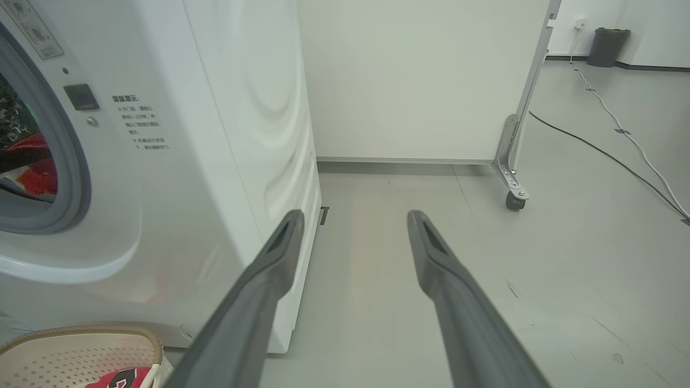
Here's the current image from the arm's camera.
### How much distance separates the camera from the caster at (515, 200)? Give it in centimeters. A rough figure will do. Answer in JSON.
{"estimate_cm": 72}

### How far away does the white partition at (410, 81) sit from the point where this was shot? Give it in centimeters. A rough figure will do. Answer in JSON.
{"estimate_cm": 71}

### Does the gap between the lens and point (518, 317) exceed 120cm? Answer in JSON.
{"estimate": false}

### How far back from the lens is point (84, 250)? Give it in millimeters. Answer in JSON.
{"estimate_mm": 325}

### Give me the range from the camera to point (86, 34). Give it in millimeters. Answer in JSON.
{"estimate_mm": 160}

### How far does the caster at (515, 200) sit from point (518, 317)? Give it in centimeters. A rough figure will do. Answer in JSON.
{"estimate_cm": 35}

